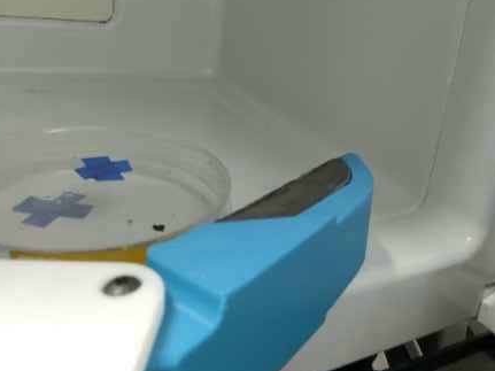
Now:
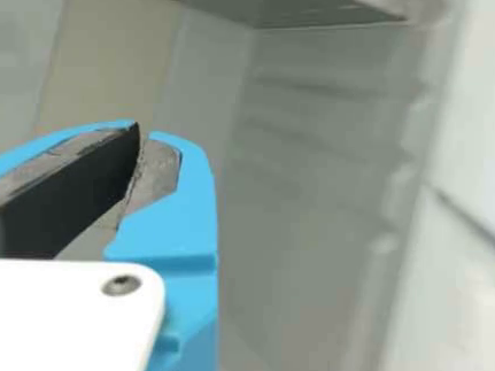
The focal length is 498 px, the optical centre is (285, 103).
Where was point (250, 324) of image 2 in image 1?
[308, 105]
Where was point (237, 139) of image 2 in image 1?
out of view
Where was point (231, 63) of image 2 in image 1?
out of view
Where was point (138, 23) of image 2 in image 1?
out of view
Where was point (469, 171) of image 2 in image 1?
out of view
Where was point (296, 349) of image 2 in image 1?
[390, 112]
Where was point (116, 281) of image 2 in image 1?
on the gripper
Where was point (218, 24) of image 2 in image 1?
out of view
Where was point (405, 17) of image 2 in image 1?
out of view
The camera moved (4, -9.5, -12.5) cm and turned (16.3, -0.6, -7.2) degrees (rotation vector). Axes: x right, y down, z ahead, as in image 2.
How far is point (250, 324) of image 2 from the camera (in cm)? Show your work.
In image 1: (308, 105)
Lens distortion: small
With the camera's turn undone = (308, 105) rotated by (-16.3, 0.6, 7.2) degrees = (305, 254)
Parallax in y = 254 - 324 = -70 px
Pixels from centre = 254 - 103 = 151 px
Depth = (focal length * move down - pixels from centre * move ahead) / parallax = (498 * (-9.5) - 151 * (-12.5)) / (-70) = (-4731 - (-1887.5)) / (-70) = -2843.5 / (-70) = 40.6 cm
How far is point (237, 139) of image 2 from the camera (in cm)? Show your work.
In image 1: out of view, so can't triangulate
Estimated depth: about 52.4 cm
